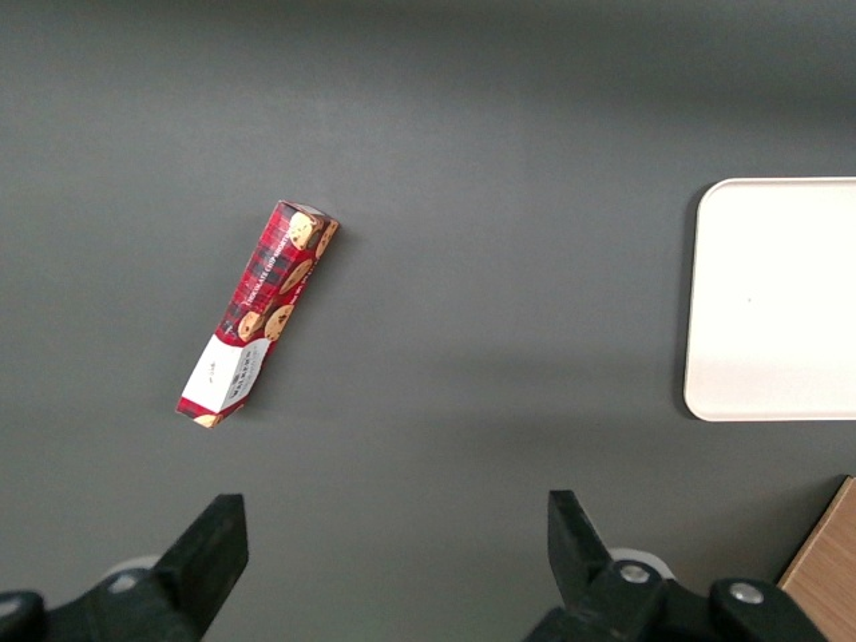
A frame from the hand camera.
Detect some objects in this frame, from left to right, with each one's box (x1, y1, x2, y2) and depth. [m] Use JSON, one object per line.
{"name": "red cookie box", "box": [177, 201, 338, 428], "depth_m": 0.445}
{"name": "white rectangular tray", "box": [685, 178, 856, 421], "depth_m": 0.550}

